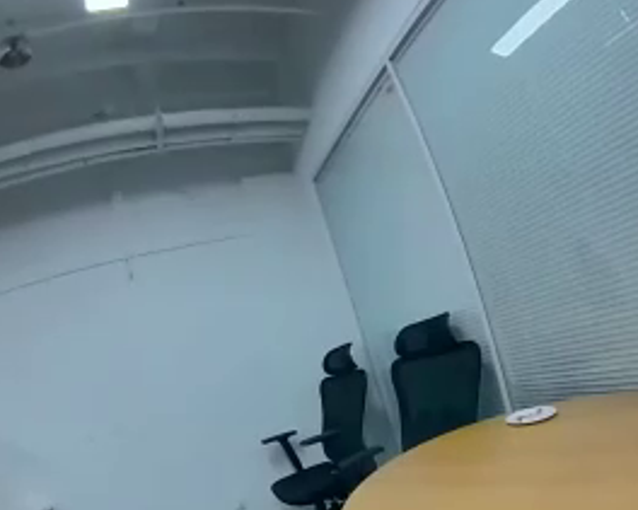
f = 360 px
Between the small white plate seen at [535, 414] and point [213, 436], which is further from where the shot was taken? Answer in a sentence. Point [213, 436] is further away.
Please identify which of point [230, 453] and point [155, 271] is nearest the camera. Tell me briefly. point [230, 453]
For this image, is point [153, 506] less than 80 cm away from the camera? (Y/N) N
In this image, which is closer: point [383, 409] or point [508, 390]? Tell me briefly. Point [508, 390], it seems.
